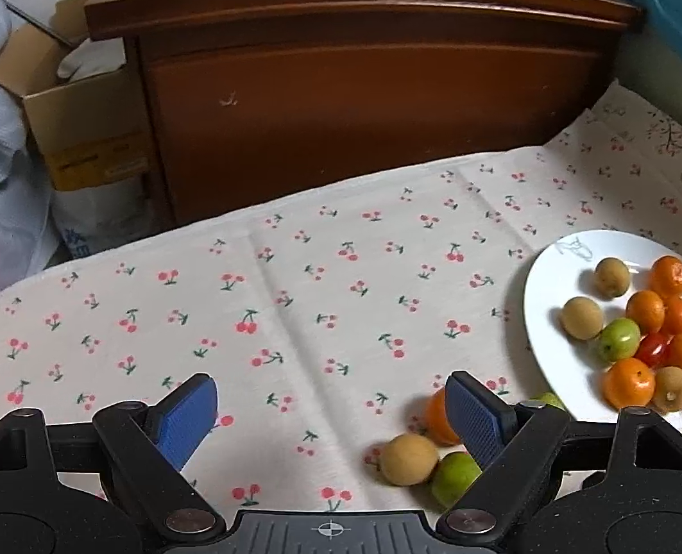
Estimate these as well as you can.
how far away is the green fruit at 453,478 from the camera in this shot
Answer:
It's 20.7 centimetres away.
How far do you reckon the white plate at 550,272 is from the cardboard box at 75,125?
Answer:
That's roughly 47.5 centimetres.
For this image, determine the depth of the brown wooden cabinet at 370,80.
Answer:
36.8 centimetres, roughly.
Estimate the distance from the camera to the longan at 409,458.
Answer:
Roughly 21.5 centimetres from the viewpoint.
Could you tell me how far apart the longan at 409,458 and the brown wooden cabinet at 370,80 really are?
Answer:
Best guess: 29.0 centimetres.
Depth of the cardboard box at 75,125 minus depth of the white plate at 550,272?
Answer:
Roughly 12.1 centimetres farther from the camera.
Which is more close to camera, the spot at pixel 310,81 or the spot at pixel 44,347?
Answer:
the spot at pixel 44,347
